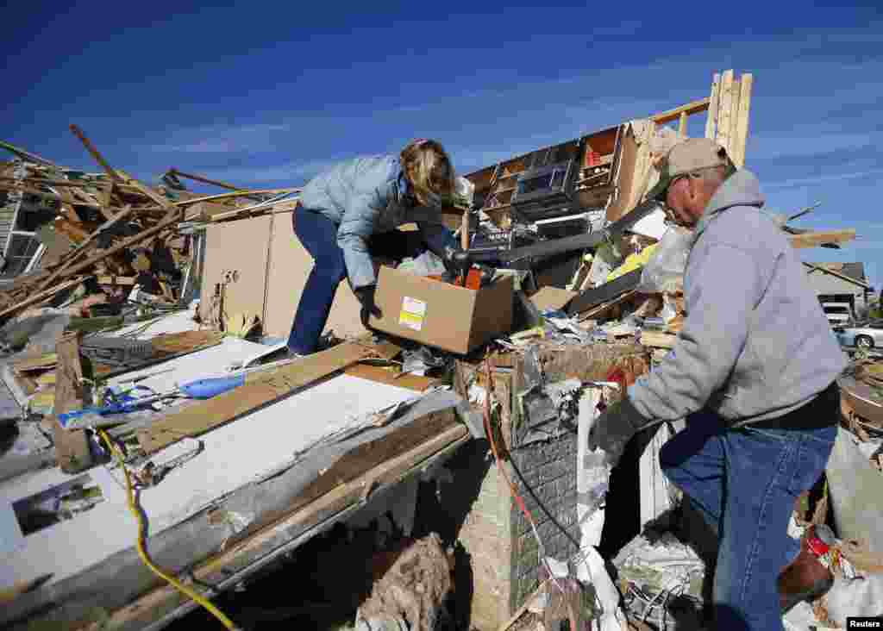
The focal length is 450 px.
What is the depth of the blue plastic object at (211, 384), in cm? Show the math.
Endpoints: (178, 393), (245, 379)
Physical size ≈ 36.7 cm
Size in pixels = sqrt((245 - 178)^2 + (393 - 379)^2) = 68 px
Distance = focal length * physical size / size in pixels = 450 * 36.7 / 68 = 242.9 cm
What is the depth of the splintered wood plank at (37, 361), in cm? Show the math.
Endpoints: (13, 364), (57, 360)
Physical size ≈ 30.0 cm
Size in pixels = sqrt((57 - 13)^2 + (364 - 360)^2) = 44 px
Distance = focal length * physical size / size in pixels = 450 * 30.0 / 44 = 306.8 cm
